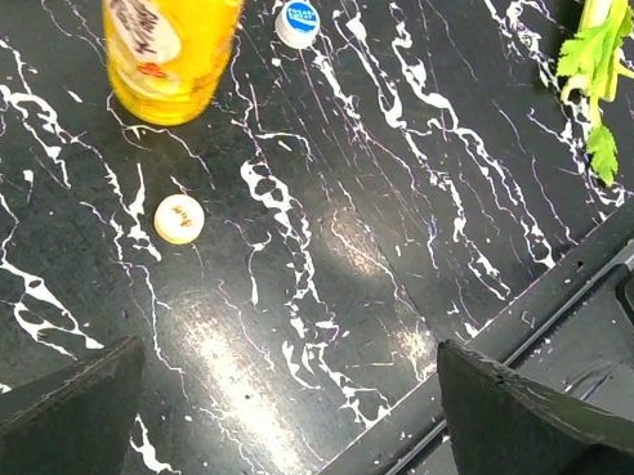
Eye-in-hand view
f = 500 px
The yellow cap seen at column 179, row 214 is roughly 29 mm across.
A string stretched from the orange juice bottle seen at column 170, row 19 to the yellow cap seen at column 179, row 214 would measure 115 mm.
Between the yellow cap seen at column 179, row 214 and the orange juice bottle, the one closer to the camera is the orange juice bottle.
